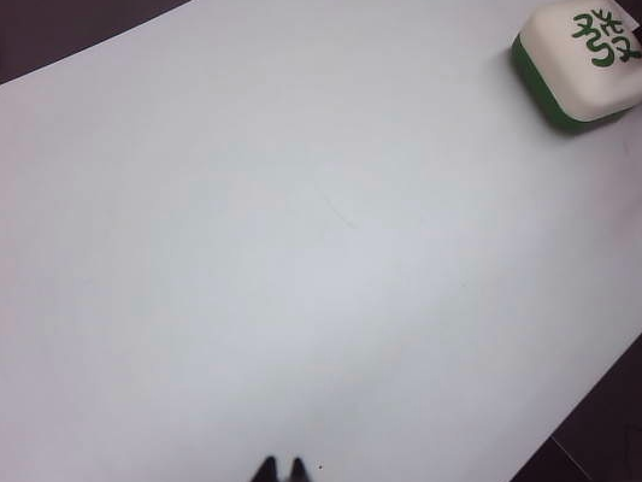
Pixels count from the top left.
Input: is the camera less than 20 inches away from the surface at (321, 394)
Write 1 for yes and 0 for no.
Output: 1
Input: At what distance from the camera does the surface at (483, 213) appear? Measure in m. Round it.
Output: 0.44 meters
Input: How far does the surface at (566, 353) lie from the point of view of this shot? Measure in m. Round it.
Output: 0.40 meters
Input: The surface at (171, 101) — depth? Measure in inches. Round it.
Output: 17 inches
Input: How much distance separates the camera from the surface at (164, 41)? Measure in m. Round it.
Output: 0.45 meters
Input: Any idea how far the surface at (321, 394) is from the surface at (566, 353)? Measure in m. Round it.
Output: 0.19 meters
